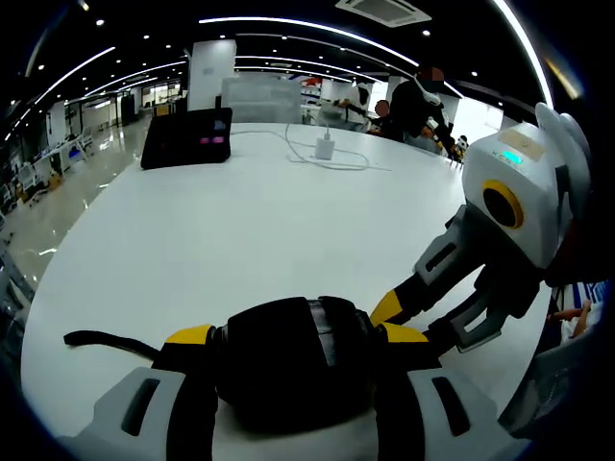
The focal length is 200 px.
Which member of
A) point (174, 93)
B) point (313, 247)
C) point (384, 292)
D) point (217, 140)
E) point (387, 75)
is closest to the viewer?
point (384, 292)

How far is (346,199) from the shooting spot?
1.185ft

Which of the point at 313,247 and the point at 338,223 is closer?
the point at 313,247

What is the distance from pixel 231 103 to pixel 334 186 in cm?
93.5

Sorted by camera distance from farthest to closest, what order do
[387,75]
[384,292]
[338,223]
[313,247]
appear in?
[387,75] → [338,223] → [313,247] → [384,292]

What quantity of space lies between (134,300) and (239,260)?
0.13 m

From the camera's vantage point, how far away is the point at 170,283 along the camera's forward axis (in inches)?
6.85

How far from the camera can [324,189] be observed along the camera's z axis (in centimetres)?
37.9

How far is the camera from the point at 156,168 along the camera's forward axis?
39.1 cm

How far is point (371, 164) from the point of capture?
57.5 cm

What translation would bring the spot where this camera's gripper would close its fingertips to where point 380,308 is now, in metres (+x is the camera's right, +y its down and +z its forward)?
(0.057, 0.002, 0.029)

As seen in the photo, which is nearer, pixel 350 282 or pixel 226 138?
pixel 350 282

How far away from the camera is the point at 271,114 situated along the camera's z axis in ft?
3.37

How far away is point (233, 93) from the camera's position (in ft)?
2.93

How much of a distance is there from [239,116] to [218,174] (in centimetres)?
80.8

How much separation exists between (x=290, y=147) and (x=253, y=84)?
2.298 ft

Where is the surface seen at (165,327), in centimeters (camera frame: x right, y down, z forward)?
(-12.2, 8.5, 13.7)

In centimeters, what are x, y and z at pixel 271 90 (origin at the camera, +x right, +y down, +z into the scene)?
(-18.1, -82.2, 96.0)

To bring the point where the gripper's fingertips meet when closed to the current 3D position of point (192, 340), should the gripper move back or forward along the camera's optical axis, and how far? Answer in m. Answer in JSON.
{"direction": "back", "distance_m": 0.037}

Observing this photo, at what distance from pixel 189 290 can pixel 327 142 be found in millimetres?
468

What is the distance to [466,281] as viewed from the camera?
226 mm

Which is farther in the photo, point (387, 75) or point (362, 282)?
point (387, 75)

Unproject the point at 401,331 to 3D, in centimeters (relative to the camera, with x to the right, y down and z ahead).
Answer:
(5.0, 5.0, 8.5)

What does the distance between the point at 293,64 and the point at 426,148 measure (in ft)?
19.10

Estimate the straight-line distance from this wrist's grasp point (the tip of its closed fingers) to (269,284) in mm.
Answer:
89

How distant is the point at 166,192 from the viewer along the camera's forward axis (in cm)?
30.9

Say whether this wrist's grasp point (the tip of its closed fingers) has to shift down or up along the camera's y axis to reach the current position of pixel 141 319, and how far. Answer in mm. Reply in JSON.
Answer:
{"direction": "down", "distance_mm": 24}
